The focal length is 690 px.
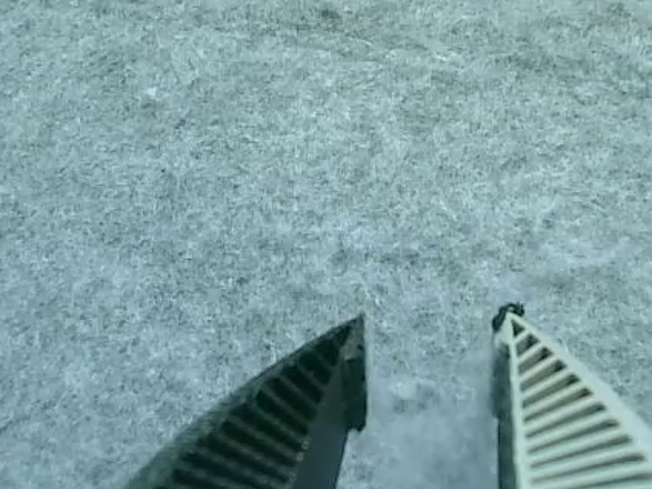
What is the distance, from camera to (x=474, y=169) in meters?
0.179

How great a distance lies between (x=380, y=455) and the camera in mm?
160

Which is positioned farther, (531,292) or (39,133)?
(39,133)

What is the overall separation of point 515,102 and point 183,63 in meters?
0.104

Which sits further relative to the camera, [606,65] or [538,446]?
[606,65]

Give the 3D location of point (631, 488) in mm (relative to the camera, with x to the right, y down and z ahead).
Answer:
(35, 28, 79)

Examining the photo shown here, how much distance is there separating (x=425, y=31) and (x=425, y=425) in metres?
0.112

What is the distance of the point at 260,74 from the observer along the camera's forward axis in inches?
8.31

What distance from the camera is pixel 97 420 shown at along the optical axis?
0.184 metres

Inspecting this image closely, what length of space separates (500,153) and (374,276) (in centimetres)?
4.7

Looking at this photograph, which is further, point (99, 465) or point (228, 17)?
point (228, 17)

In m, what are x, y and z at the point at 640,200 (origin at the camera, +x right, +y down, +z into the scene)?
(0.077, -0.011, 0.164)

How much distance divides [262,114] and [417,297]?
7.4cm

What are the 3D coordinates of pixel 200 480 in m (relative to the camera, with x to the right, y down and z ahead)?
(-0.016, 0.030, 0.090)

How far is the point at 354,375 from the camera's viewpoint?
0.121 metres

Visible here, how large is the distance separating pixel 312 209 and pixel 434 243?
3.5cm

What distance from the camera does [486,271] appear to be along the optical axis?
0.168m

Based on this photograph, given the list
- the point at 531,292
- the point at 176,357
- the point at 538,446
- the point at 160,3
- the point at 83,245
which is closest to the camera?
the point at 538,446

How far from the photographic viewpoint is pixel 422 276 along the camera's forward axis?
0.567 feet

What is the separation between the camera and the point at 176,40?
226 mm

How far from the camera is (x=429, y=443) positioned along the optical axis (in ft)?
0.517

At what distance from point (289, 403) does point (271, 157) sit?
0.103 metres

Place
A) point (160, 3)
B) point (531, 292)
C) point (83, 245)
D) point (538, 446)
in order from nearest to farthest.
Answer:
point (538, 446), point (531, 292), point (83, 245), point (160, 3)
